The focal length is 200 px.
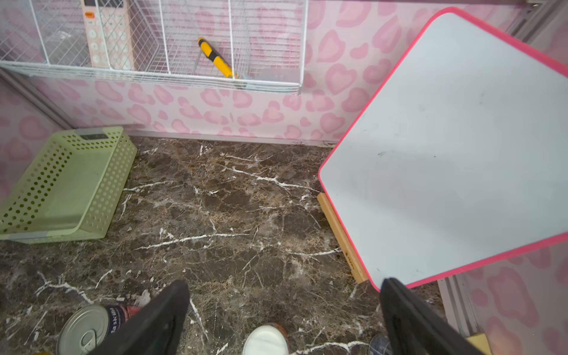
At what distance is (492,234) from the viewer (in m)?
0.238

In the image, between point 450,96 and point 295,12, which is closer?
point 450,96

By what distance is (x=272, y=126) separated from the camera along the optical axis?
62.8 centimetres

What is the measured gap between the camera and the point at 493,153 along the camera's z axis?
9.20 inches

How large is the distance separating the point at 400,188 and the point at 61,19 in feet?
2.443

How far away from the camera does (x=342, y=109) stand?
55.2cm

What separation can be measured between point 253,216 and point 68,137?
1.972 ft

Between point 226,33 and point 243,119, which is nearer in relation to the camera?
point 226,33

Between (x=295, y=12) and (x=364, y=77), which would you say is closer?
(x=295, y=12)

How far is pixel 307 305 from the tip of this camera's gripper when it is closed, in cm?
37.8

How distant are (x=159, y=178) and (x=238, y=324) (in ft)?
1.399

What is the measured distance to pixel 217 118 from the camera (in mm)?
625

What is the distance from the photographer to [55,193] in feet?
1.870

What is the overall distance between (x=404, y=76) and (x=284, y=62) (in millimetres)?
263

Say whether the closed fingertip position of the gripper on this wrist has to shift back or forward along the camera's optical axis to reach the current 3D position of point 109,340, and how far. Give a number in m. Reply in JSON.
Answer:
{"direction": "back", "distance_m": 0.035}

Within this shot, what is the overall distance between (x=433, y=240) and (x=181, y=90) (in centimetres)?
65.4

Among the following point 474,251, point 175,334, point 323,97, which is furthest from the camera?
point 323,97

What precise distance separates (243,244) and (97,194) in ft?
1.205

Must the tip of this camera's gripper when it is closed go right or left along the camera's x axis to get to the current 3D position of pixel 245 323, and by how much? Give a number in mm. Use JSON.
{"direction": "left", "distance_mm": 75}

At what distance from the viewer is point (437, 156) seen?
282 millimetres

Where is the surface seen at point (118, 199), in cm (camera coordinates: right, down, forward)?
(-45.0, 5.6, 54.7)

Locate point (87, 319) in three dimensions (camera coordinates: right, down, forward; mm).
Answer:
(-318, 216, 324)

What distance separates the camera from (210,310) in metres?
0.414

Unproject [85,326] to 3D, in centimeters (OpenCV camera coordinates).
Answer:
(-31.6, 22.3, 32.0)

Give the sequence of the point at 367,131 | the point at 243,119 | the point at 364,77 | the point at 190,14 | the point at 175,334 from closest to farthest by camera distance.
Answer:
1. the point at 175,334
2. the point at 367,131
3. the point at 190,14
4. the point at 364,77
5. the point at 243,119

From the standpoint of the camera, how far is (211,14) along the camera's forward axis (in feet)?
1.334

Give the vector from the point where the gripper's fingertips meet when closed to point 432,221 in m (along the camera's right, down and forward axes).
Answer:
(0.220, 0.008, 0.196)
